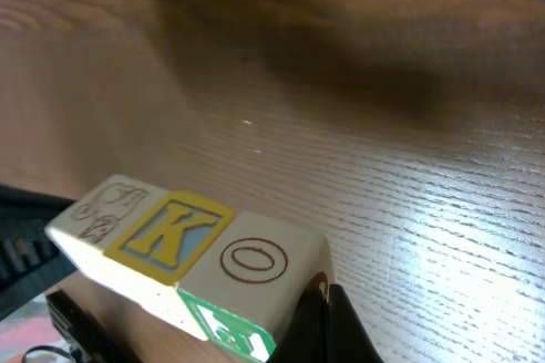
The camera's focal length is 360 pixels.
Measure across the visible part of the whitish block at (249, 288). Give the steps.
Real span ≈ 4.2 cm
Opposite edges: (208, 337), (304, 226)
Span in pixels = √((304 − 208)² + (337 − 226)²) = 147 px
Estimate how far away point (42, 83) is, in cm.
38.1
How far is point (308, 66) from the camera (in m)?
0.17
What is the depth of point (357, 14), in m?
0.15
